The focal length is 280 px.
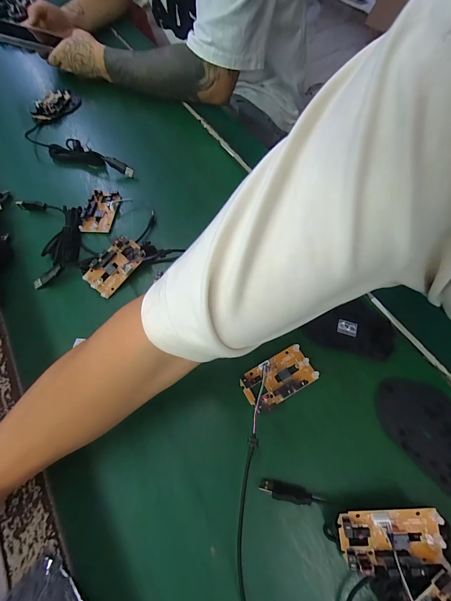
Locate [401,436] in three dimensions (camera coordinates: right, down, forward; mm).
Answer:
(175, 135, 278)

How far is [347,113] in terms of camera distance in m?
0.115

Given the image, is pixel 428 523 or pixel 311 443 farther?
pixel 311 443

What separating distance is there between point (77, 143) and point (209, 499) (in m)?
0.586

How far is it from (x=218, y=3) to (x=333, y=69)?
2168 millimetres

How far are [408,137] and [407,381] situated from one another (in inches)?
11.13

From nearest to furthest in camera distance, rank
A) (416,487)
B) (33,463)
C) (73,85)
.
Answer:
1. (33,463)
2. (416,487)
3. (73,85)

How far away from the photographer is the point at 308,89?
1880mm

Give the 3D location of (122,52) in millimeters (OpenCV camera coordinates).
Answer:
(-196, -474, 534)

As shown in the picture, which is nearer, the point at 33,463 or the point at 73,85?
the point at 33,463

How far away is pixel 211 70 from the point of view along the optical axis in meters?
0.482

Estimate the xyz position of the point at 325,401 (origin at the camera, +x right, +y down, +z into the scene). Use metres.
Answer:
(0.107, 0.108, 0.299)

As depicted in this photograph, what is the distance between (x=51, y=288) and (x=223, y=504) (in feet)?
1.093

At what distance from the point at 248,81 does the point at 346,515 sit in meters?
0.860

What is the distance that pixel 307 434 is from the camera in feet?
0.960

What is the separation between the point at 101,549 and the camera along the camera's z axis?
0.248 meters

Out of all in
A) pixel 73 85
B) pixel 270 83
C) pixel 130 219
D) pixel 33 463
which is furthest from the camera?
pixel 270 83

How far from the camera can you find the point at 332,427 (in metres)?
0.291

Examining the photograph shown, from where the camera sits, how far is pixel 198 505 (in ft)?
0.864

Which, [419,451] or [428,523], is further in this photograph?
[419,451]

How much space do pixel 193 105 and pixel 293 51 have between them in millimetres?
304

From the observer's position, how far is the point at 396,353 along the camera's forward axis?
31.4 cm

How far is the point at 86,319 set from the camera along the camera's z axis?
356 mm
